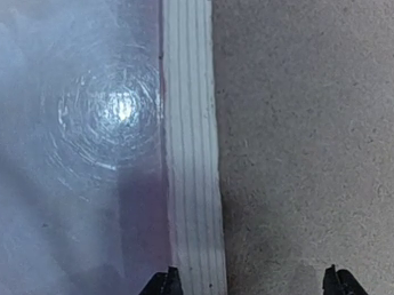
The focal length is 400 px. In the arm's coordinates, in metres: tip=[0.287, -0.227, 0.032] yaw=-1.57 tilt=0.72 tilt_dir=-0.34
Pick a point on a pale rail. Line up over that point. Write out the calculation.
Pale rail: pixel (191, 102)
Where the gripper would land: (233, 274)
Gap right in the picture ~ -0.012 m
Gap up in the picture ~ 0.051 m
Picture right, in the arm's axes = (cos(yaw), sin(yaw)) = (cos(-1.57), sin(-1.57)) = (0.001, -1.000)
Picture up, in the arm's axes = (-sin(yaw), cos(yaw)) = (1.000, 0.001)
Move = gap right * picture right + gap up * picture up = -0.012 * (0.001, -1.000) + 0.051 * (1.000, 0.001) = (0.051, 0.012) m
New position = tip + move = (0.287, -0.227) + (0.051, 0.012) = (0.338, -0.215) m
Length of the move = sqrt(0.051**2 + 0.012**2) = 0.052 m
Lined up already (within 0.02 m)? 0.052 >= 0.02, so no
